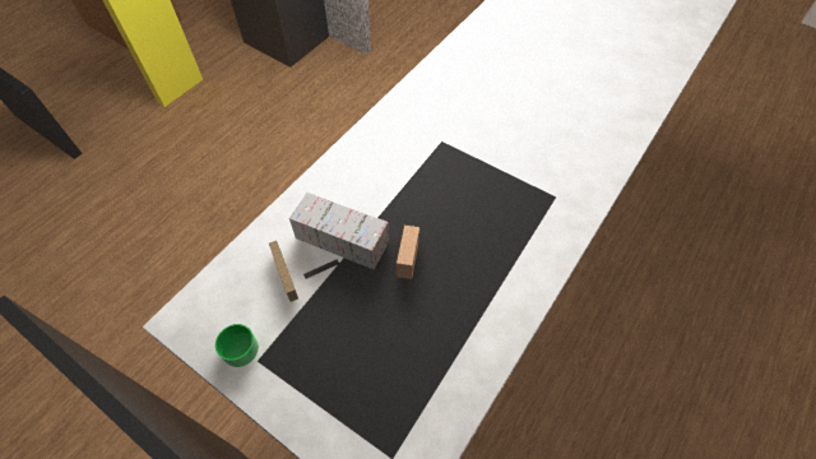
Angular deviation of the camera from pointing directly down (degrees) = 33 degrees
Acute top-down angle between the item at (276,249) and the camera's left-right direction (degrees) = 65 degrees
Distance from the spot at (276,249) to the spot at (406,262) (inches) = 11 in
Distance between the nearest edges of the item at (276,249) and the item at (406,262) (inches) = 8 in
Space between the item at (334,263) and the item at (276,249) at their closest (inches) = 1 in
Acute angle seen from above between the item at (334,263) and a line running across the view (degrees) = 28 degrees
